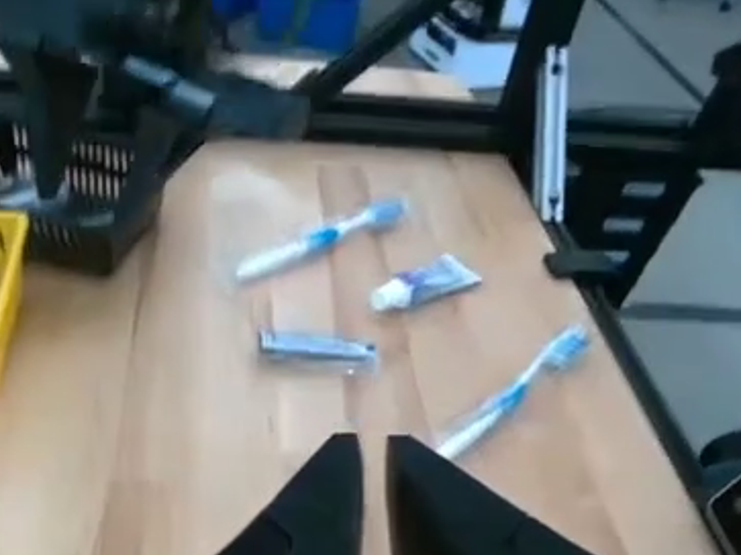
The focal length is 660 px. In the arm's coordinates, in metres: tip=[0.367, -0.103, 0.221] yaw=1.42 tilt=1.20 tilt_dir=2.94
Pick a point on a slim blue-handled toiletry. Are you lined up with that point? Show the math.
Slim blue-handled toiletry: at (272, 260)
Spot straight below the gripper: below the picture
Gap right in the picture ≈ -0.019 m
Gap up in the picture ≈ 0.341 m
Picture right, in the arm's axes = (cos(yaw), sin(yaw)) = (cos(1.42), sin(1.42)) = (0.150, 0.989)
Picture up, in the arm's axes = (-sin(yaw), cos(yaw)) = (-0.989, 0.150)
Move = gap right * picture right + gap up * picture up = -0.019 * (0.150, 0.989) + 0.341 * (-0.989, 0.150) = (-0.340, 0.032) m
Target = tip + move = (0.367, -0.103) + (-0.340, 0.032) = (0.027, -0.071) m
Distance to move = sqrt((-0.340)^2 + 0.032^2) = 0.342 m
Lined up (within 0.02 m)? 0.342 >= 0.02, so no
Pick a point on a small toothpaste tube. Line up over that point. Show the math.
Small toothpaste tube: at (435, 280)
Spot straight below the gripper: below the picture
Gap right in the picture ≈ 0.099 m
Gap up in the picture ≈ 0.326 m
Picture right, in the arm's axes = (cos(yaw), sin(yaw)) = (cos(1.42), sin(1.42)) = (0.150, 0.989)
Picture up, in the arm's axes = (-sin(yaw), cos(yaw)) = (-0.989, 0.150)
Move = gap right * picture right + gap up * picture up = 0.099 * (0.150, 0.989) + 0.326 * (-0.989, 0.150) = (-0.308, 0.147) m
Target = tip + move = (0.367, -0.103) + (-0.308, 0.147) = (0.059, 0.044) m
Distance to move = sqrt((-0.308)^2 + 0.147^2) = 0.341 m
Lined up to begin with (within 0.02 m)? 0.341 >= 0.02, so no
